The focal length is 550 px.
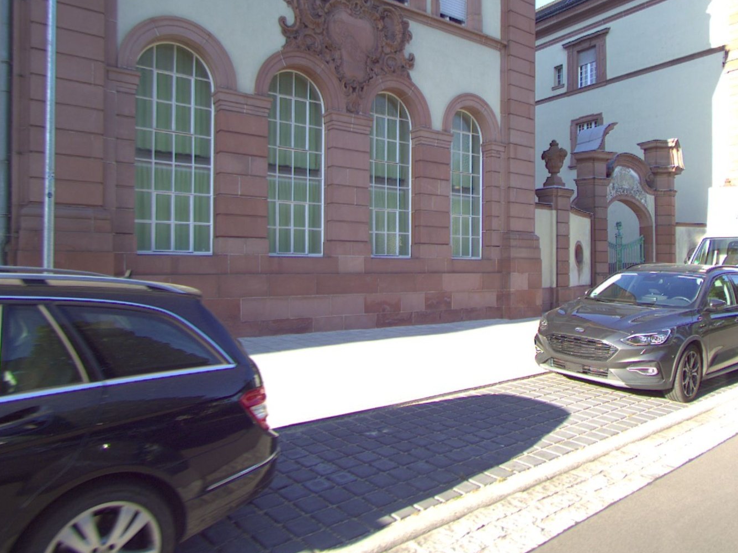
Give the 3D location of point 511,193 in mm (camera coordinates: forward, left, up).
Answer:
(13641, -3579, 2006)

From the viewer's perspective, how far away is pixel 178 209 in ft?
32.2

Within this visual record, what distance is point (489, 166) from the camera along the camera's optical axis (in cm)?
1356

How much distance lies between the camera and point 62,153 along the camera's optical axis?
7997 millimetres

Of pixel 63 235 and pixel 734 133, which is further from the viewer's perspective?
pixel 734 133

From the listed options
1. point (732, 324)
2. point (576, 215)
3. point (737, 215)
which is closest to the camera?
point (732, 324)

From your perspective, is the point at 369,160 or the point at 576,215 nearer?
the point at 369,160

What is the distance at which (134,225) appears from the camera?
9.20 m

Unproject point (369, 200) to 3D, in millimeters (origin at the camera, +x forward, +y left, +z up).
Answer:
(12241, -5, 1630)

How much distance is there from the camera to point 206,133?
1006cm

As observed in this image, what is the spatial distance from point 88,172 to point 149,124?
5.33 feet

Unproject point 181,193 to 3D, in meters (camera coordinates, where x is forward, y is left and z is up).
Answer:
(9.87, 3.39, 1.45)

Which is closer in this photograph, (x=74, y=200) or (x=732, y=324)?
(x=732, y=324)

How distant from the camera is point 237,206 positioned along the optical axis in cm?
970

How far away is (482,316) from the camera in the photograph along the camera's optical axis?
13207mm

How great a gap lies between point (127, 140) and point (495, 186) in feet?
27.9

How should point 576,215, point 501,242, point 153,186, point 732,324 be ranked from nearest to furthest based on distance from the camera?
point 732,324, point 153,186, point 501,242, point 576,215

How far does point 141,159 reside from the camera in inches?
371

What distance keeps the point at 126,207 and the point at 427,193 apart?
20.8ft

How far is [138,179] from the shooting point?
9365 millimetres

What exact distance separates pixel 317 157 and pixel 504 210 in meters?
5.09

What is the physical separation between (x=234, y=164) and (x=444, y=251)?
17.1ft

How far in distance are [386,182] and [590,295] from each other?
5.57 metres
